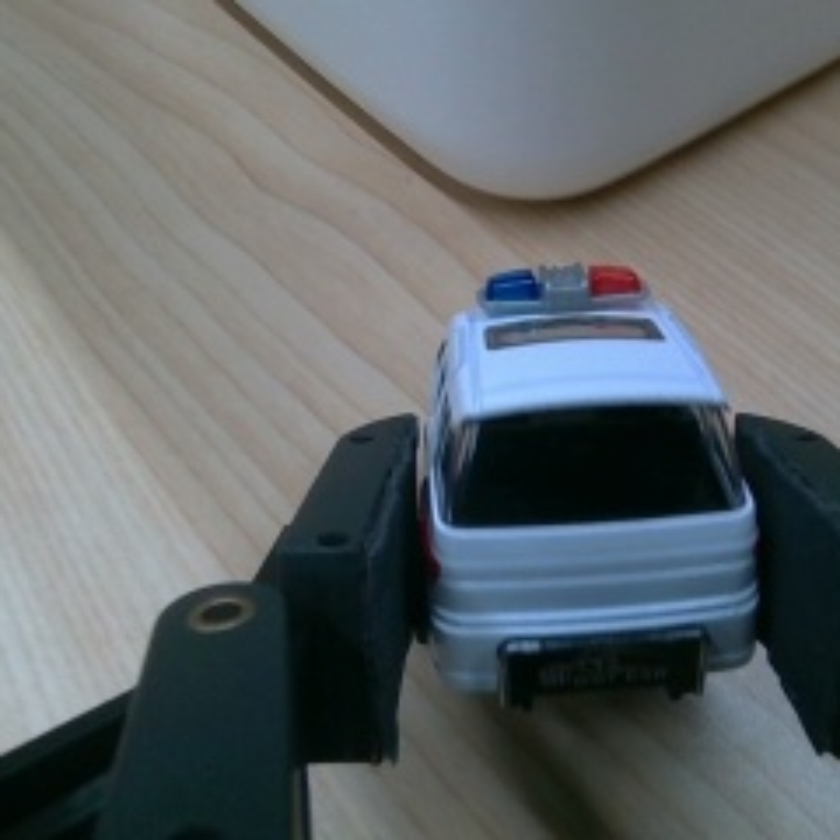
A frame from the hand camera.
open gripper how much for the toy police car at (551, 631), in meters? 0.033
